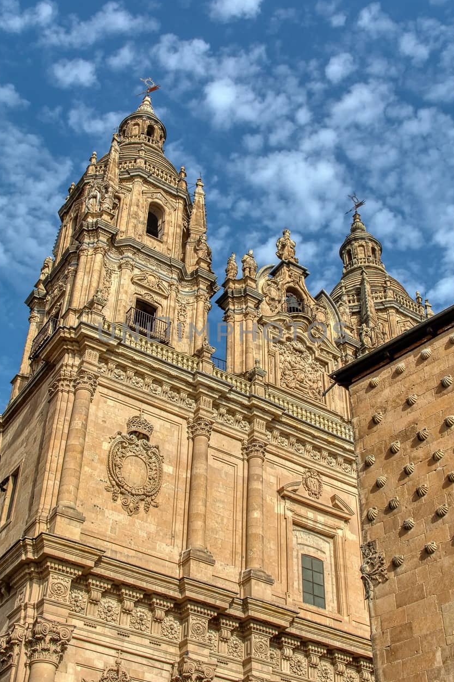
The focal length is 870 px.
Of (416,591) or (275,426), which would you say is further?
(275,426)

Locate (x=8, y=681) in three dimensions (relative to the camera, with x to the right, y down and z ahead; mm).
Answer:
(-4853, 7574, 19446)

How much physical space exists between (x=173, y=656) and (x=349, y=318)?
1970cm

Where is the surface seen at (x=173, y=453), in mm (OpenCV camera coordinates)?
(-1552, 3243, 25130)

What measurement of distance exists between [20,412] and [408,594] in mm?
17376

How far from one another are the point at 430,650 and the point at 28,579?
1136 cm

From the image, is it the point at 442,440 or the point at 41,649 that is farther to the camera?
the point at 41,649

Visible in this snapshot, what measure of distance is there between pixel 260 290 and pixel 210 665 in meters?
14.9

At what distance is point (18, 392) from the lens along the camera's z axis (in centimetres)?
2879

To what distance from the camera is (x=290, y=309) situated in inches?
1309

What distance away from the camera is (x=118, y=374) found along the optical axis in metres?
25.3

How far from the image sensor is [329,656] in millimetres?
24281

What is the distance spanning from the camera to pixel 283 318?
31913mm

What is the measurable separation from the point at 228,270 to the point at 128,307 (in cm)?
550

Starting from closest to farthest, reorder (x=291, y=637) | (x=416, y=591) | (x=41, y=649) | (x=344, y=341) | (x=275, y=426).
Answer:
1. (x=416, y=591)
2. (x=41, y=649)
3. (x=291, y=637)
4. (x=275, y=426)
5. (x=344, y=341)

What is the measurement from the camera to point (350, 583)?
26377 mm

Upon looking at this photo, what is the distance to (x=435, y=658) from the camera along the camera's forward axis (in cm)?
1219

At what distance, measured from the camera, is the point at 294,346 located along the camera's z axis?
31.6 m

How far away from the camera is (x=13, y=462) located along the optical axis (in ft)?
86.4

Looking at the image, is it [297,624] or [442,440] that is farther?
[297,624]

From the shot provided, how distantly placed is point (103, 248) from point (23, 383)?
5276mm

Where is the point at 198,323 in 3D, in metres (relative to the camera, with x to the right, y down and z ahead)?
(-0.96, -0.59, 29.46)

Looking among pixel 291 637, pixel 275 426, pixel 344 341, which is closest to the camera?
pixel 291 637
